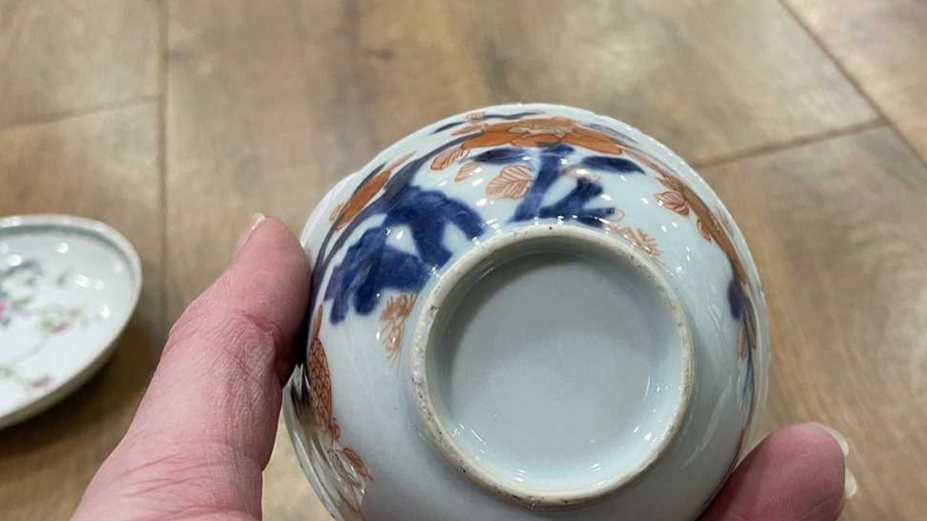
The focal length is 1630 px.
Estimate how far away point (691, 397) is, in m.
0.263
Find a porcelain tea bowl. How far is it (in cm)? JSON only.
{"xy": [525, 353], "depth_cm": 26.3}
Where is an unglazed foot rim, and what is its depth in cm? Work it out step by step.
Pixel: (494, 307)
Endpoints: (411, 359), (691, 368)
Apparent size = sqrt((691 - 411)^2 + (368 - 359)^2) = 280 px
Real size ≈ 4.5 cm
Distance = focal length * real size / apparent size = 1630 * 4.5 / 280 = 26.2 cm
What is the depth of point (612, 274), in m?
0.261
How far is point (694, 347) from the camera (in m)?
0.265
